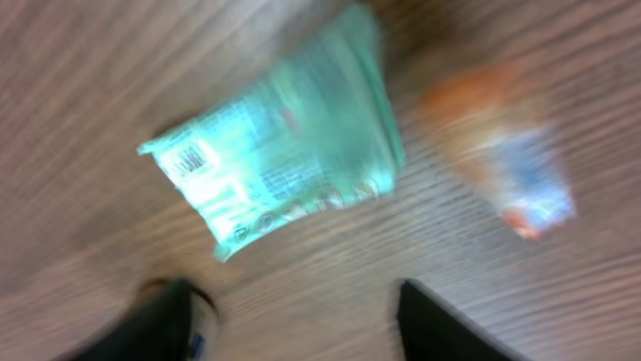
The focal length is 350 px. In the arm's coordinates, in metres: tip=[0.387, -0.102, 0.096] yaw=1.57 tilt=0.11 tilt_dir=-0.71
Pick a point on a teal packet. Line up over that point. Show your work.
Teal packet: at (290, 154)
Going straight down, the gripper lands at: (310, 160)
Offset right in the image ~ -0.009 m
Offset up in the image ~ 0.003 m
Image right, in the arm's axes = (cos(yaw), sin(yaw)) = (cos(1.57), sin(1.57)) = (0.001, 1.000)
Image up, in the arm's axes = (-sin(yaw), cos(yaw)) = (-1.000, 0.001)
Move = offset right * image right + offset up * image up = -0.009 * (0.001, 1.000) + 0.003 * (-1.000, 0.001) = (-0.003, -0.009) m
Goal = tip + move = (0.387, -0.102) + (-0.003, -0.009) = (0.384, -0.111) m
Length of the move = sqrt((-0.003)**2 + (-0.009)**2) = 0.009 m
Lined up to begin with (within 0.02 m)? 0.009 < 0.02, so yes
